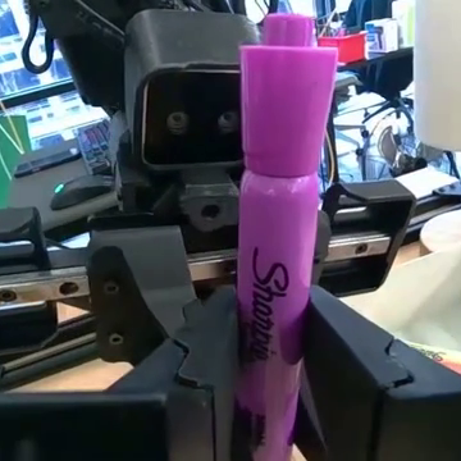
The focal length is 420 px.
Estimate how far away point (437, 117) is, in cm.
41.3
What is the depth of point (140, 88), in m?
0.132
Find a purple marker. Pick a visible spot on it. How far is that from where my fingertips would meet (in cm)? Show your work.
Where the fingertips would meet: at (271, 301), depth: about 10.9 cm
Purple marker: at (290, 68), depth: about 7.1 cm
Forward = object depth - fingertip depth = 7.1 - 10.9 = -3.8 cm
Right of the fingertips: about -0.1 cm
Down from the fingertips: about -4.6 cm
Total distance = sqrt(forward^2 + right^2 + down^2) = sqrt((-3.8)^2 + (-0.1)^2 + (-4.6)^2) = 6.0 cm
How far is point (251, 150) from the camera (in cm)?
8.0
